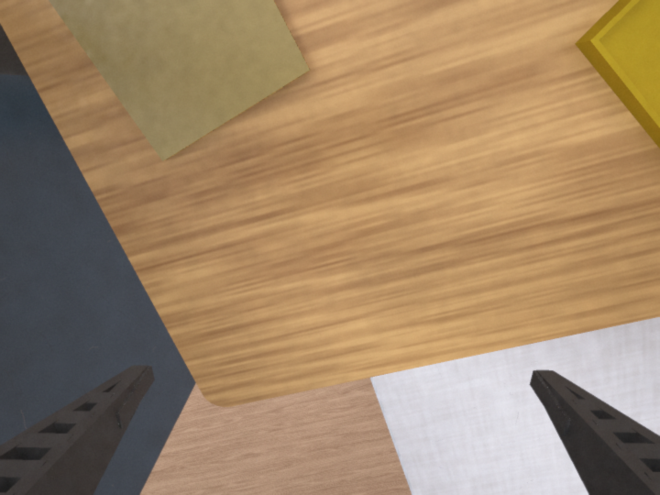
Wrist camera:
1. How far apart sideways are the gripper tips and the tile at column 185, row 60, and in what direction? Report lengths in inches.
Around 2.5in left.
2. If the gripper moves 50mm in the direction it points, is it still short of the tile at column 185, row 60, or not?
yes
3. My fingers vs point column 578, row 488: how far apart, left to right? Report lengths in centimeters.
16.2cm right.
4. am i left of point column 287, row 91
no
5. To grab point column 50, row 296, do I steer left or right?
left
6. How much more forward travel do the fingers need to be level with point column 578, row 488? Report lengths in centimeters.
9.4cm ahead.
